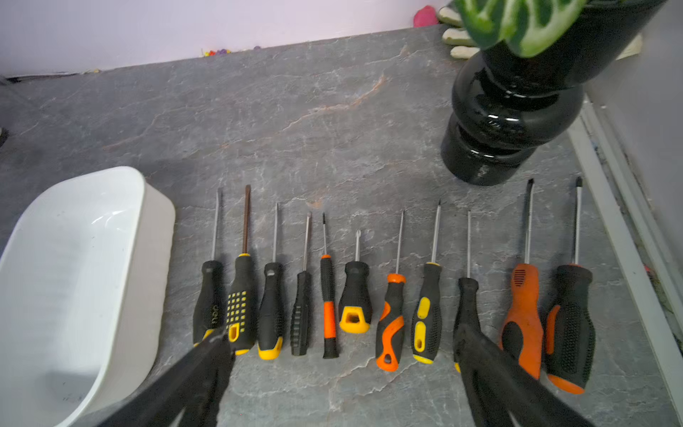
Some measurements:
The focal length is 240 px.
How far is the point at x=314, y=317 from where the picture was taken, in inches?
10.0
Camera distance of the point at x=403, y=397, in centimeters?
21.7
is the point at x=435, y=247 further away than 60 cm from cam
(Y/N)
N
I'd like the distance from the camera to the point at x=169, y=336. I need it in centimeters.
27.0
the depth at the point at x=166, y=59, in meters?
0.489
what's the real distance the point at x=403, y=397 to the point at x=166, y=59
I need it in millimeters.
667
